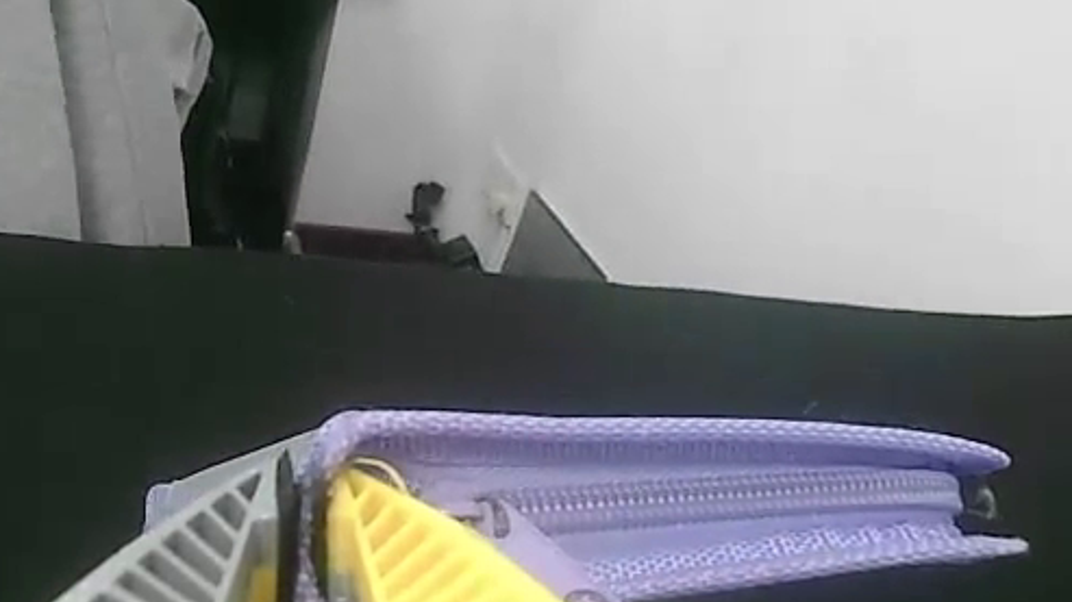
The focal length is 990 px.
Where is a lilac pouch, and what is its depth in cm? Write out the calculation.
Position in the image: (625, 509)
Endpoints: (660, 597), (663, 418)
Span in pixels = √((663 − 660)² + (597 − 418)²) = 179 px
Actual span ≈ 3.3 cm
Distance from the camera = focal length × actual span ÷ span in pixels = 990 × 3.3 ÷ 179 = 18.3 cm
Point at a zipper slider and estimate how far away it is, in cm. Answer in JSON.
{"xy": [533, 546], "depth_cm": 17.0}
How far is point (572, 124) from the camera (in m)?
1.618
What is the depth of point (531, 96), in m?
1.745
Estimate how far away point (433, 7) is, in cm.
201.6
